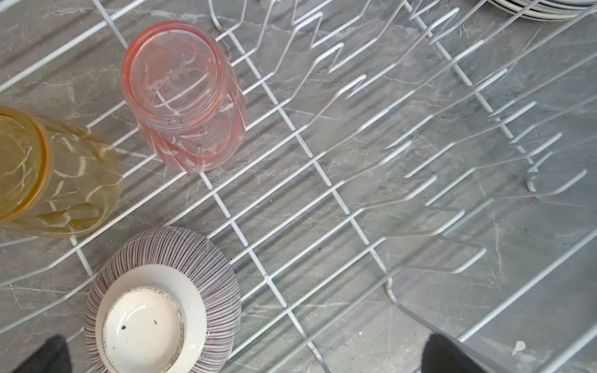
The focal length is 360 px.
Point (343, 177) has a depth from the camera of thirty-two centimetres.
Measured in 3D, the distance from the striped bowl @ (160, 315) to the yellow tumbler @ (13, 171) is eleven centimetres.
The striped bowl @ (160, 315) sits twenty-one centimetres from the camera.
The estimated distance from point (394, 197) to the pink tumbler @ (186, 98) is twenty centimetres.
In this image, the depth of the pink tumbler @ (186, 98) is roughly twenty centimetres.
